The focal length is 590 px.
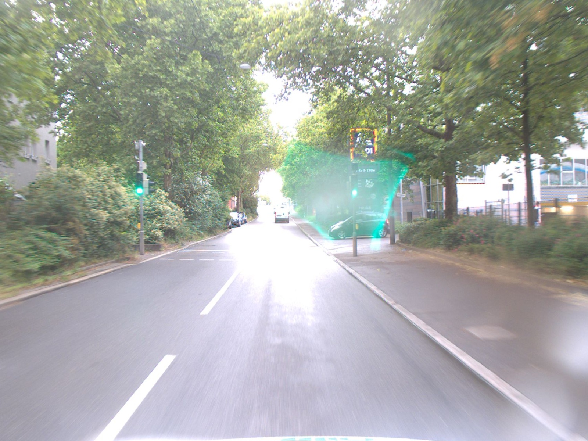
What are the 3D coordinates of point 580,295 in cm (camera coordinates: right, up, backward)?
(501, -126, -1038)

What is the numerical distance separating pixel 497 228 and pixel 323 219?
47.6 metres

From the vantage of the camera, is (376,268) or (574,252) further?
(376,268)

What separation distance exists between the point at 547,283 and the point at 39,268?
10334 mm

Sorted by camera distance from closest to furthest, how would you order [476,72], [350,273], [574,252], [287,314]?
[287,314]
[476,72]
[574,252]
[350,273]

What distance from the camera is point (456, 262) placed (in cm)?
1777

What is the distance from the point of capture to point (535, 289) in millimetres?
11543

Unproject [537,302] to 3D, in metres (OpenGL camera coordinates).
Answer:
(4.05, -1.30, -9.87)

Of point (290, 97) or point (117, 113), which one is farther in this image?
point (117, 113)

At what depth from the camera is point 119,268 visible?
16.4m

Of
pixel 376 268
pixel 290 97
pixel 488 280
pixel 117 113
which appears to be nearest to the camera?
pixel 488 280

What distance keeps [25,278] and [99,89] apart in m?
27.6

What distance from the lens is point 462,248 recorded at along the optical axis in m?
19.5

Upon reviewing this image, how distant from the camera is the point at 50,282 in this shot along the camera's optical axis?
41.4ft

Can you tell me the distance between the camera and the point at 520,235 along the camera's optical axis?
15.9 meters

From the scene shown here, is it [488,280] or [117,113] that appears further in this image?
[117,113]

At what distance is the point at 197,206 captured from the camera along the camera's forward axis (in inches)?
1464

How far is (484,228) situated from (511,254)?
497 cm

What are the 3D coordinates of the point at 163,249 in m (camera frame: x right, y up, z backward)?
(-5.56, -1.17, -25.36)

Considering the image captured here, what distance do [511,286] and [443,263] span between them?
5.89 metres

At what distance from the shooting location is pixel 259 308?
33.1 feet

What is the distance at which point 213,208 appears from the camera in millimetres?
41514

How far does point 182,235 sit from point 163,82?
23.0 ft
